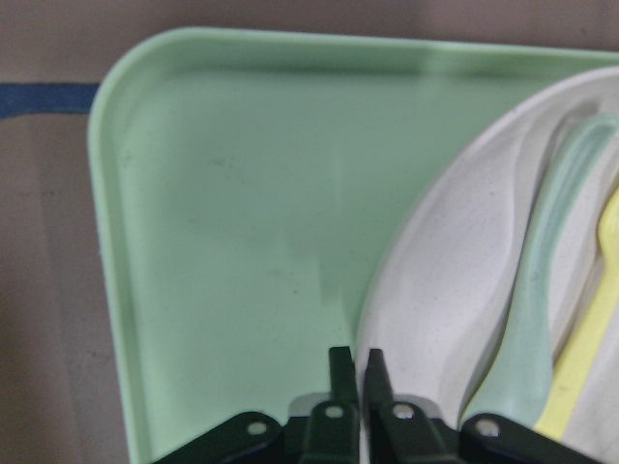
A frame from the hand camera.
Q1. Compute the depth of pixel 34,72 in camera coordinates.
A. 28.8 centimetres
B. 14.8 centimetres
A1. B. 14.8 centimetres

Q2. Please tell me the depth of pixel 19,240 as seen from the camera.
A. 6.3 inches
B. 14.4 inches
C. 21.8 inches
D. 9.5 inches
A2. A. 6.3 inches

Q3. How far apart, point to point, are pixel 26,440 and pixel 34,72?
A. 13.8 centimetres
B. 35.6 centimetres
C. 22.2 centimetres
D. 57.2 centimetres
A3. A. 13.8 centimetres

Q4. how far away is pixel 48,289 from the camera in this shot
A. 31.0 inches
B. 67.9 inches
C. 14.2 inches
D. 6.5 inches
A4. D. 6.5 inches

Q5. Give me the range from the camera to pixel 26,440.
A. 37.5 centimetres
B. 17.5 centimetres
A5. B. 17.5 centimetres

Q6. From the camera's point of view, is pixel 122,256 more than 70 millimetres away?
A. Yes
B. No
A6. A. Yes

